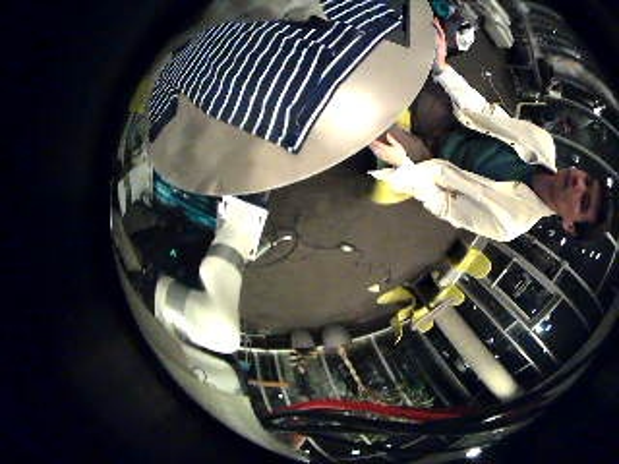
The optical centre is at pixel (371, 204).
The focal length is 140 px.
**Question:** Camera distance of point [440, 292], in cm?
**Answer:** Looks like 230.7 cm.

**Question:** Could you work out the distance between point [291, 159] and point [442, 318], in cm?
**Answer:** Estimated: 382.7 cm.

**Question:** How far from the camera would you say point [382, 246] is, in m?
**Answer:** Depth: 1.627 m.

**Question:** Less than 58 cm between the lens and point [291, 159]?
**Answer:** Yes.

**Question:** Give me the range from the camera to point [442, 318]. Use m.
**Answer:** Roughly 2.480 m.

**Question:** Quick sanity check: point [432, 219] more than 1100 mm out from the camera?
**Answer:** Yes.

